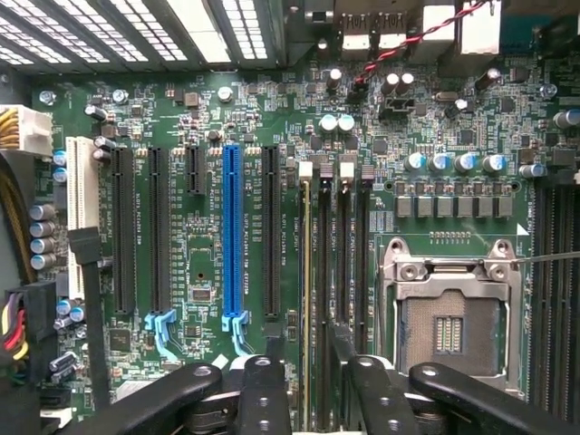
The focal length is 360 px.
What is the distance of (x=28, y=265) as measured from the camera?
0.20 m

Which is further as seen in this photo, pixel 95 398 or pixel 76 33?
pixel 95 398

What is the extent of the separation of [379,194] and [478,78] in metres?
0.08

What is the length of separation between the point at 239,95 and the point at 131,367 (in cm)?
16.5

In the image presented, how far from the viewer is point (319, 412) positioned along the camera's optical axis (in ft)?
0.64

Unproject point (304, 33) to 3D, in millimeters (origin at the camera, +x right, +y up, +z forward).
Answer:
(8, 94, 177)

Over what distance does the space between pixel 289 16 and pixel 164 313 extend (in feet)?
0.53

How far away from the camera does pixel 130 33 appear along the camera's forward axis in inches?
6.01

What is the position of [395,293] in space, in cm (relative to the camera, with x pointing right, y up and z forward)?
(5.7, -3.8, 18.9)

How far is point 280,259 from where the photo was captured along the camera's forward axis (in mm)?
195

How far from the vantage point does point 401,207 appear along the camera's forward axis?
0.18 meters

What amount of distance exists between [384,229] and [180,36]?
0.14m

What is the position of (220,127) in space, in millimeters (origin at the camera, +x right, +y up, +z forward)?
(-37, 52, 195)

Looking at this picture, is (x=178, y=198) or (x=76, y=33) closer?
(x=76, y=33)

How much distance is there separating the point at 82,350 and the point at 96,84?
15.1cm

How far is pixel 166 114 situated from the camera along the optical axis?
0.20 m

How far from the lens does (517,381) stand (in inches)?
7.45

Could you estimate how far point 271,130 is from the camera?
194 millimetres

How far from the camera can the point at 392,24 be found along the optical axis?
0.565ft

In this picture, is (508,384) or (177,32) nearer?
(177,32)

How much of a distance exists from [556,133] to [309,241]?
143 mm
